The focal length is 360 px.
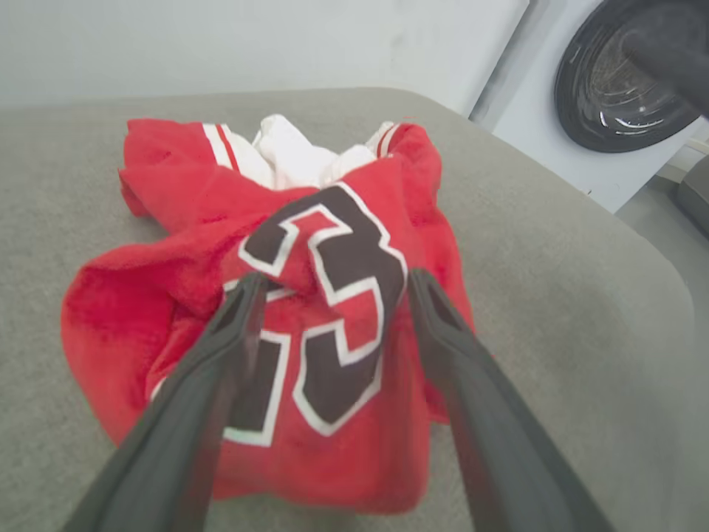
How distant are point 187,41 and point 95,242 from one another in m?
0.390

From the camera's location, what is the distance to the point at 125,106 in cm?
28.7

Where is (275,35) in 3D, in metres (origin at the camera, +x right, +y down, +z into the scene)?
(-0.117, -0.339, 0.517)

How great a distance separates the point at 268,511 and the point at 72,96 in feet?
1.605

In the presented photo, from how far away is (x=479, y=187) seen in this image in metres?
0.370

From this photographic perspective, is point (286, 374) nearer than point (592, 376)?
Yes

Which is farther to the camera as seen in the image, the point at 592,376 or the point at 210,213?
the point at 592,376

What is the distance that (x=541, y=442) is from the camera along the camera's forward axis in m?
0.060

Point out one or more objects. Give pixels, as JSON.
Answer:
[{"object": "washing machine", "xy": [591, 82]}, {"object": "big black number", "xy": [326, 295]}]

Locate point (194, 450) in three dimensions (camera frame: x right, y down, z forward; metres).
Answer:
(-0.028, 0.032, 0.062)

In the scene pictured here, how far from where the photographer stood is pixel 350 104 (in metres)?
0.437

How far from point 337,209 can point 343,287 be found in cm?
3.0

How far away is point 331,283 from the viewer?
101 mm

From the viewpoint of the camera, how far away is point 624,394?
0.239 m

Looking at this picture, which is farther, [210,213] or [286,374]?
[210,213]

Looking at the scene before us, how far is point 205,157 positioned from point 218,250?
98 millimetres

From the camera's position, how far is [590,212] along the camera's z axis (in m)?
0.418

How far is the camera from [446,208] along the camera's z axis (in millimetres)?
313
